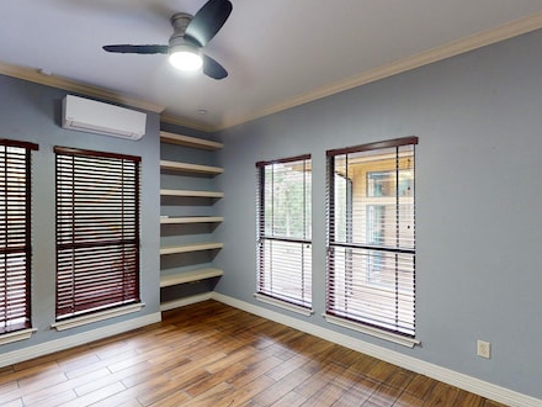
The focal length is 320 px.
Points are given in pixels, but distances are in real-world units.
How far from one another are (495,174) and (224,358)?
2628mm

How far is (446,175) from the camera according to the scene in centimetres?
256

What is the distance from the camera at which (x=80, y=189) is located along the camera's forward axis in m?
3.09

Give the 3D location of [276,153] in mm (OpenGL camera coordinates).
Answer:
(52, 595, -3805)

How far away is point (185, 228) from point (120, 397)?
2.44 metres

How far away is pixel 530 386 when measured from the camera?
2.20 meters

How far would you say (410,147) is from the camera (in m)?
2.77

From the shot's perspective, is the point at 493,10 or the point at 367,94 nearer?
the point at 493,10

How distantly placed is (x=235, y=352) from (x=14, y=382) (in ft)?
5.87

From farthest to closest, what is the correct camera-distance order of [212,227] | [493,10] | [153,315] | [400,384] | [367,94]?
1. [212,227]
2. [153,315]
3. [367,94]
4. [400,384]
5. [493,10]

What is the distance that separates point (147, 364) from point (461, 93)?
3.38 metres

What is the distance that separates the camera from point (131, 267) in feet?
11.5

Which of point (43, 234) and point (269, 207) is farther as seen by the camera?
point (269, 207)

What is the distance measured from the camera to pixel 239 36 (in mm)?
2283

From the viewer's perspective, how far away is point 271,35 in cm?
228

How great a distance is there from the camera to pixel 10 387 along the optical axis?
228 centimetres

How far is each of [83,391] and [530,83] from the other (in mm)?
3822

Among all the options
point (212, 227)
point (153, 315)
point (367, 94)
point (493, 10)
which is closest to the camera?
point (493, 10)

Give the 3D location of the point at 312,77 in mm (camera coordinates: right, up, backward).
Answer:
(376, 1186, -3023)

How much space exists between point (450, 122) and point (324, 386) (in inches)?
88.9

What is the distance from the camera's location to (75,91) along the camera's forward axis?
10.1 ft

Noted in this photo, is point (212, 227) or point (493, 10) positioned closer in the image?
point (493, 10)

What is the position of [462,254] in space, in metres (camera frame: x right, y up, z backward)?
(1.44, -0.39, -2.48)
